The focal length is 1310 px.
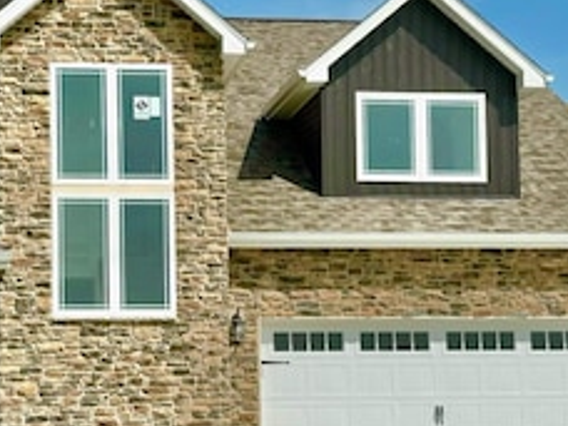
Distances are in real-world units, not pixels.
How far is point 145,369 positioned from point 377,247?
12.7ft

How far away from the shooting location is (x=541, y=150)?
21685mm

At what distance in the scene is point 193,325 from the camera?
16904 millimetres

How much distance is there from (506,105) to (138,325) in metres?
6.70

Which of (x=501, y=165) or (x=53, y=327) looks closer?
(x=53, y=327)

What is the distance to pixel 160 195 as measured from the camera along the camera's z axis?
1702 centimetres

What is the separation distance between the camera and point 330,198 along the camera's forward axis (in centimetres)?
1909

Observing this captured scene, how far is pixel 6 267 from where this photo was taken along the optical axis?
645 inches

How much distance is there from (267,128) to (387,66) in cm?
243

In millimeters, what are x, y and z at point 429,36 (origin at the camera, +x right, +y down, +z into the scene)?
(2122, -2599, 19620)

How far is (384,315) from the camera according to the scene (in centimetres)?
1858

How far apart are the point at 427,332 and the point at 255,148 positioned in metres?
3.90

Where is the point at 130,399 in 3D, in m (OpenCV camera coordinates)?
(-1.94, 2.38, 16.57)

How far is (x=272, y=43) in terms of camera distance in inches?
914

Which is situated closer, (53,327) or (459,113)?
(53,327)

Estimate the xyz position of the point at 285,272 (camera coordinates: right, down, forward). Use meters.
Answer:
(0.01, 0.83, 18.29)

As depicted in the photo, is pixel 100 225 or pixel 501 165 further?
pixel 501 165

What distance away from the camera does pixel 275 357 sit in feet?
60.1

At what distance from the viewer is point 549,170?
825 inches

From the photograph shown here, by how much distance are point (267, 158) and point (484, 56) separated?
11.5 feet

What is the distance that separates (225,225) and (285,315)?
175cm
